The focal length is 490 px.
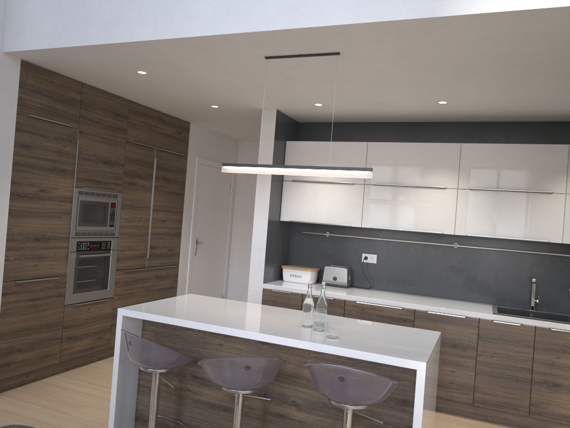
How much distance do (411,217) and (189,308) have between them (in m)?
2.21

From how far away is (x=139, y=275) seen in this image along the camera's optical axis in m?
5.07

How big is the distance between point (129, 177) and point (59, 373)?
6.12 ft

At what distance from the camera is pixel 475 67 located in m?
3.05

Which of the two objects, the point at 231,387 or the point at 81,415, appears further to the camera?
the point at 81,415

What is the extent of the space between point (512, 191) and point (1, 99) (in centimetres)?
401

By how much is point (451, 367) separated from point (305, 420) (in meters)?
1.74

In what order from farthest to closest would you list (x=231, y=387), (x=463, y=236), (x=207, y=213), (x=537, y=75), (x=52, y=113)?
(x=207, y=213) → (x=463, y=236) → (x=52, y=113) → (x=537, y=75) → (x=231, y=387)

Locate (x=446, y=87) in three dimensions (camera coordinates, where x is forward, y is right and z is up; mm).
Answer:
(3537, 1159, 903)

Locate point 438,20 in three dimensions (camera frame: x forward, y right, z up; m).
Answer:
(2.42, 0.75, 0.94)

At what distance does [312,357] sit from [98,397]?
1982 millimetres

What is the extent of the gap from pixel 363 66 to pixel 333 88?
602 mm

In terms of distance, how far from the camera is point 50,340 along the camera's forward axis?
407 cm

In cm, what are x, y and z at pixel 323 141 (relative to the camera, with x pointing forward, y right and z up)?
(510, 40, 75)

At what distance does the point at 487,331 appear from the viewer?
3891 millimetres

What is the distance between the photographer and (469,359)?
3.93m

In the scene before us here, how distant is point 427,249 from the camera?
466cm

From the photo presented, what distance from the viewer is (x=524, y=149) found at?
4095 mm

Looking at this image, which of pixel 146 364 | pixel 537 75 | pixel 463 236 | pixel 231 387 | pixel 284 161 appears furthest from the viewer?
pixel 284 161

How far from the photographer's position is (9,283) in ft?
12.1

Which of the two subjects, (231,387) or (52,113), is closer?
(231,387)

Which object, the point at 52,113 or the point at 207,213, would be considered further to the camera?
the point at 207,213

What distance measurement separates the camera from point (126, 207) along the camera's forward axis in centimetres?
481
